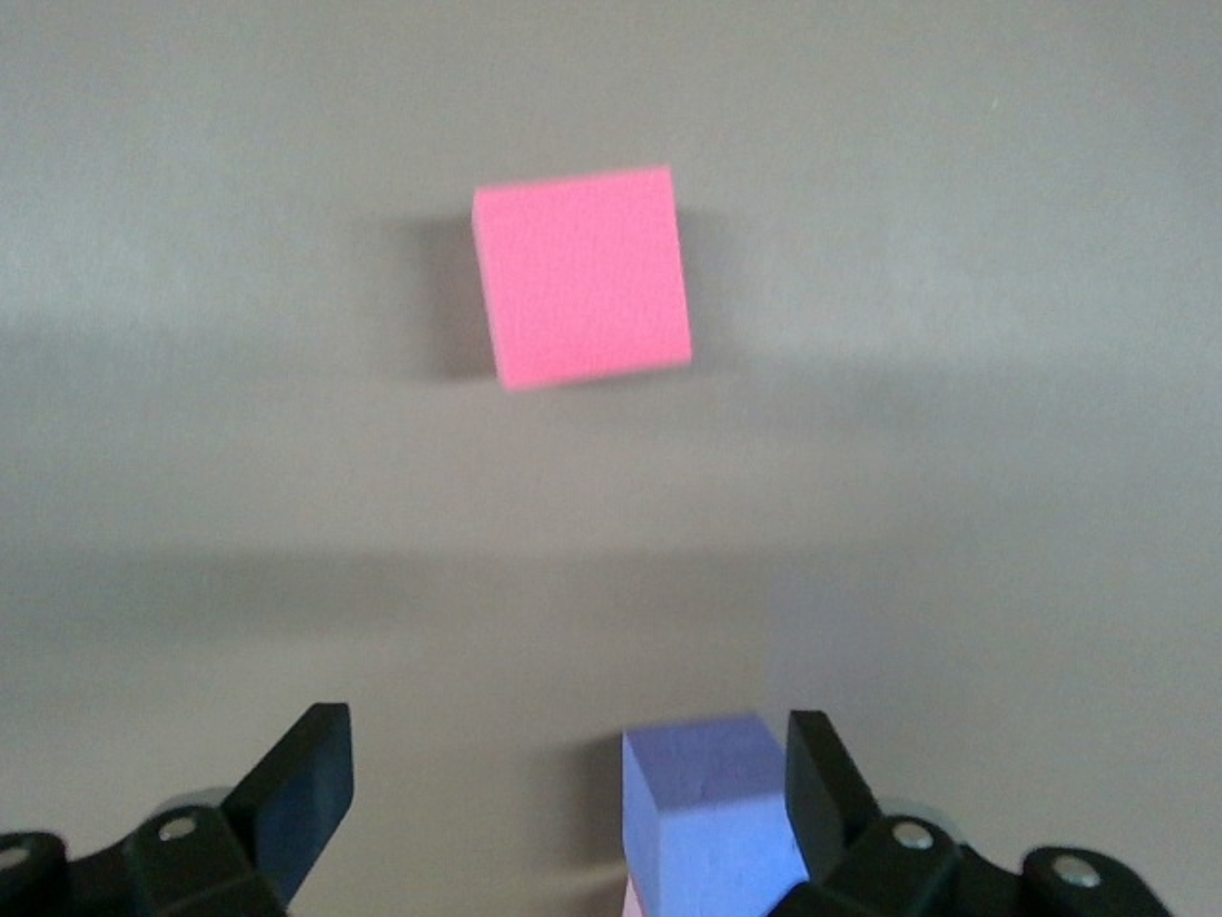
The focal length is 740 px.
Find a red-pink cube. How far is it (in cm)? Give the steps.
Pixel: (579, 253)
Endpoints: (570, 179), (594, 378)
Apparent size = √((594 − 570)² + (378 − 179)²) = 200 px
Real size ≈ 5.9 cm
Distance from the camera = focal length × real size / apparent size = 740 × 5.9 / 200 = 21.8 cm
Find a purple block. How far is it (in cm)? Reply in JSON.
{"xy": [711, 849], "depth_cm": 26.6}
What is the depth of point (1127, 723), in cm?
37.1
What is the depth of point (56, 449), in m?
0.258
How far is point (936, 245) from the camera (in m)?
0.308
